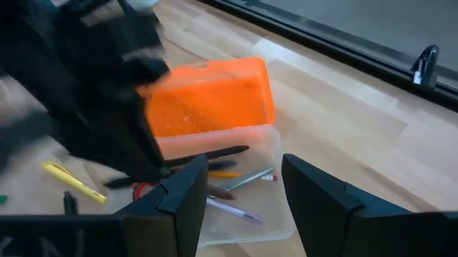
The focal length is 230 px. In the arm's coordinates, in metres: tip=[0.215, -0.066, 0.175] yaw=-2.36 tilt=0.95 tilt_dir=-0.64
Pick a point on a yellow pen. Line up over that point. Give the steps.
Yellow pen: pixel (54, 170)
Going straight down, the gripper lands at: (271, 233)
Gap right in the picture ≈ -0.307 m
Gap up in the picture ≈ 0.090 m
Picture right, in the arm's axes = (cos(yaw), sin(yaw)) = (cos(-2.36), sin(-2.36)) = (-0.710, -0.704)
Picture up, in the arm's axes = (-sin(yaw), cos(yaw)) = (0.704, -0.710)
Move = gap right × picture right + gap up × picture up = -0.307 × (-0.710, -0.704) + 0.090 × (0.704, -0.710) = (0.281, 0.152) m
Goal = tip + move = (0.215, -0.066) + (0.281, 0.152) = (0.496, 0.086) m
Length of the move = √(0.281² + 0.152²) = 0.319 m
Lined up before moving (within 0.02 m)? 0.319 ≥ 0.02, so no
